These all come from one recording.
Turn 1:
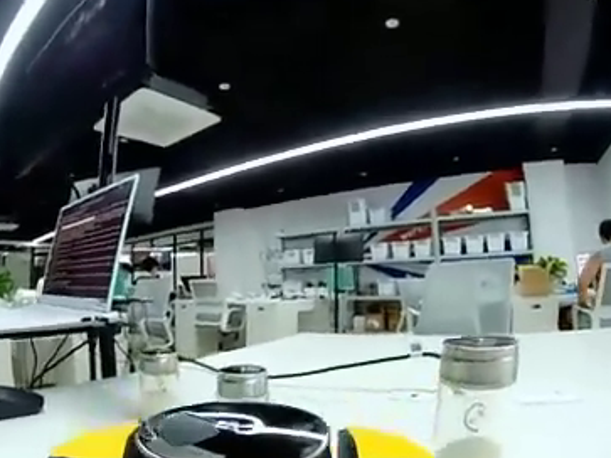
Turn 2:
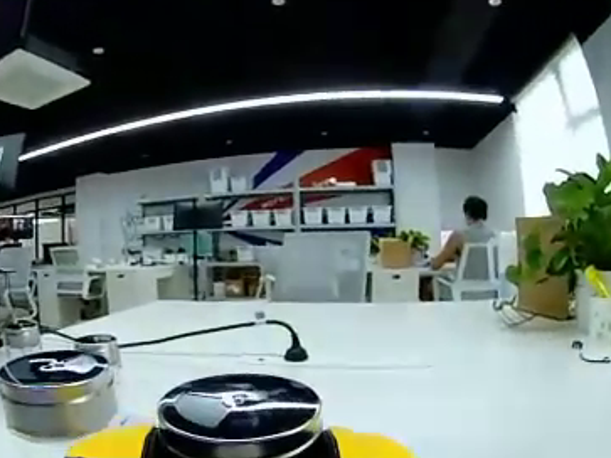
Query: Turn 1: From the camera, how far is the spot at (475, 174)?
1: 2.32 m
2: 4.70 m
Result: 2
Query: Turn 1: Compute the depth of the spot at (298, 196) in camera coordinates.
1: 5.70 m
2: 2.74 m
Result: 1
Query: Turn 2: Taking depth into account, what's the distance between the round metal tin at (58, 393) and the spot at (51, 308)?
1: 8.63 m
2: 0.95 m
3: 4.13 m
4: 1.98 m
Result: 3
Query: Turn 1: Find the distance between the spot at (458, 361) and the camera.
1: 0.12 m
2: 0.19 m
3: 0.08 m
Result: 2
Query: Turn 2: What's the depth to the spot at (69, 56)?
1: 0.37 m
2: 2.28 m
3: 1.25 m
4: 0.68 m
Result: 2
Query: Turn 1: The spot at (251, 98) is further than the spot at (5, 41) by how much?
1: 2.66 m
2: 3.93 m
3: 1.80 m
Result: 3
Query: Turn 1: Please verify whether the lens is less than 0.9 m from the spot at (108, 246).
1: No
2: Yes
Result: 2
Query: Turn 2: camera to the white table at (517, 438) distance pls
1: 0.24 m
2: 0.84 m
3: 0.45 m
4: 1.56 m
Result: 1
